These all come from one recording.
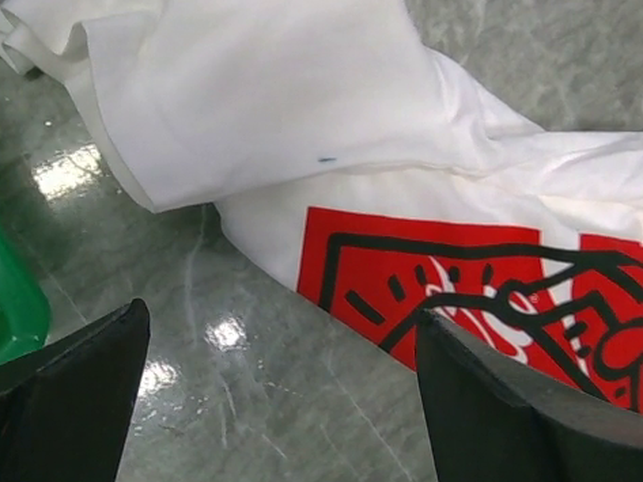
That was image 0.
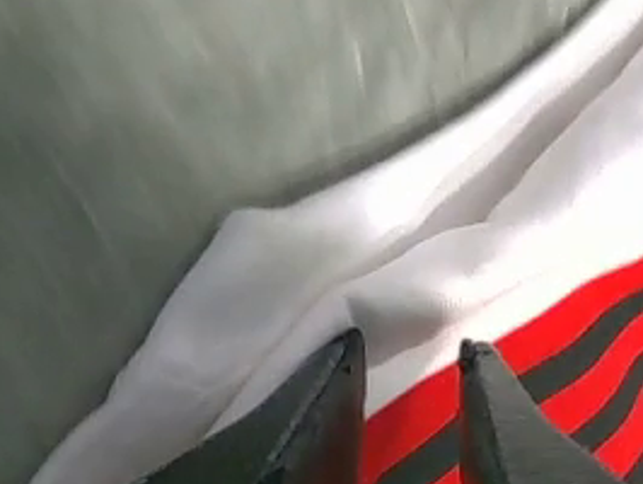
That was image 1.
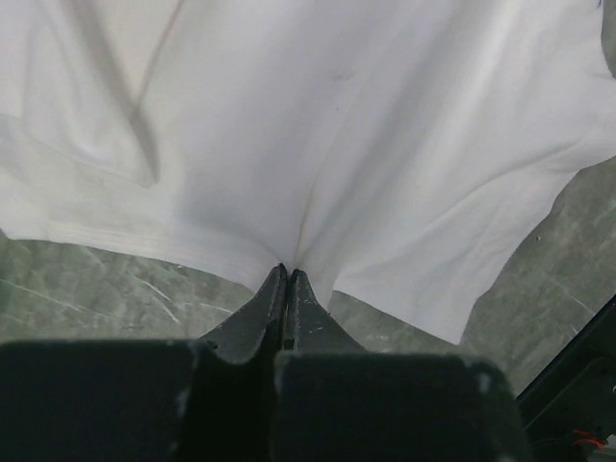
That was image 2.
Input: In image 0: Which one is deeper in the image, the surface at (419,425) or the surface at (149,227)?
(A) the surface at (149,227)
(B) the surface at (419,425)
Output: B
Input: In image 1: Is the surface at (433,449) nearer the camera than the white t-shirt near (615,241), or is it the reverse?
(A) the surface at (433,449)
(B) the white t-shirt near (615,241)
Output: A
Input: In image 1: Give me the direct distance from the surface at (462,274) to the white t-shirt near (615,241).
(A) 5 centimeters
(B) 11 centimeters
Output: A
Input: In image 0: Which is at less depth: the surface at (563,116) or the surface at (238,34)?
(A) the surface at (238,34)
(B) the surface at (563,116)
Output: A
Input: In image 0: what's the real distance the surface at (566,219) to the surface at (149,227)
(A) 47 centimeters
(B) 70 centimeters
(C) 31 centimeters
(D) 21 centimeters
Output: D
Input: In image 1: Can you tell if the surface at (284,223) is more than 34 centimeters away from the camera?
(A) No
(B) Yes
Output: A
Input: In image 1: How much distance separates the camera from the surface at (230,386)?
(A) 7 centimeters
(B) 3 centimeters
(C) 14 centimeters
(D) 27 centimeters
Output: C
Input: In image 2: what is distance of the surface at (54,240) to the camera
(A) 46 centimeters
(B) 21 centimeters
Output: B
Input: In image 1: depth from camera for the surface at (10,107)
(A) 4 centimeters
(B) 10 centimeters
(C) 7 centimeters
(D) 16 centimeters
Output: B
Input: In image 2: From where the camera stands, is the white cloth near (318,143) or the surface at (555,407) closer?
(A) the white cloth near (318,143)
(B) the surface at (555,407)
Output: A
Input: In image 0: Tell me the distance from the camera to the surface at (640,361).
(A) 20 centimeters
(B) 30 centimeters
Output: B
